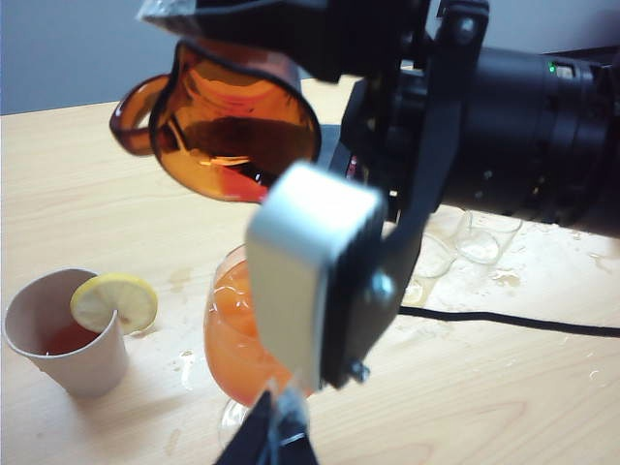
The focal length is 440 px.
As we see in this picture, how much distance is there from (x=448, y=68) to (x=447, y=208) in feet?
1.498

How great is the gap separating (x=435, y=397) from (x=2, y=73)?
171.4 centimetres

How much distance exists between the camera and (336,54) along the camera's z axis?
5.27 inches

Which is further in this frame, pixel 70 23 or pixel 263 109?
pixel 70 23

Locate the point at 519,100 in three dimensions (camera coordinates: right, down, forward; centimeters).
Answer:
(6.4, -4.3, 14.1)

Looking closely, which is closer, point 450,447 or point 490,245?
point 450,447

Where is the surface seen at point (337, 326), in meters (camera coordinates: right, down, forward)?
(0.004, 0.020, 0.096)

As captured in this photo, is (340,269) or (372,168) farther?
(372,168)

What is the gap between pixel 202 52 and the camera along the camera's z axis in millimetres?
144

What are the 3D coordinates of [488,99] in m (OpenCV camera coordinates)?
(0.055, -0.043, 0.141)

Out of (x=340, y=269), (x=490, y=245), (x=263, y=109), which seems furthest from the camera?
(x=490, y=245)

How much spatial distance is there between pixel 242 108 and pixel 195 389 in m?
0.297

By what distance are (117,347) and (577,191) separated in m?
0.324

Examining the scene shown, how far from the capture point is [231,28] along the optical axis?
0.141m

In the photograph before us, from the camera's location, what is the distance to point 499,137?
144 millimetres

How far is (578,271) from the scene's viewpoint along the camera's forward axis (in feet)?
1.703

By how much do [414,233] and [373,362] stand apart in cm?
33.8

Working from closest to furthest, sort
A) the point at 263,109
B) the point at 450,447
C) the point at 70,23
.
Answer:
1. the point at 263,109
2. the point at 450,447
3. the point at 70,23

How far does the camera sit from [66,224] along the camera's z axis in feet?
1.588

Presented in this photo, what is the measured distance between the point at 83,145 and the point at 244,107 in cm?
50.4

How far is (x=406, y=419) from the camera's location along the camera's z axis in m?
0.382

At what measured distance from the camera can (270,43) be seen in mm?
141

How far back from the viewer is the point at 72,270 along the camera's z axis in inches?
13.33
